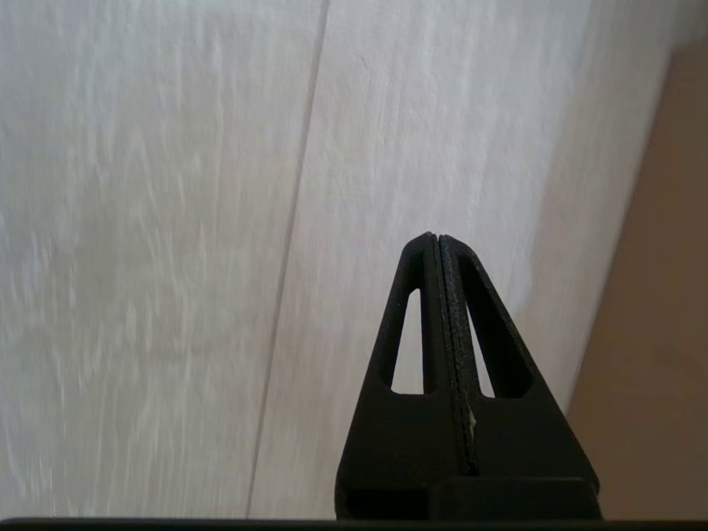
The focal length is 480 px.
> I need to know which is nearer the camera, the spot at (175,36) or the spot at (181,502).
The spot at (175,36)
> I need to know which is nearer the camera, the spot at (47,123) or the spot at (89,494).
The spot at (47,123)
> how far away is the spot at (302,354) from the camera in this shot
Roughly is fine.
10 inches
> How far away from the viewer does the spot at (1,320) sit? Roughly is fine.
9 inches
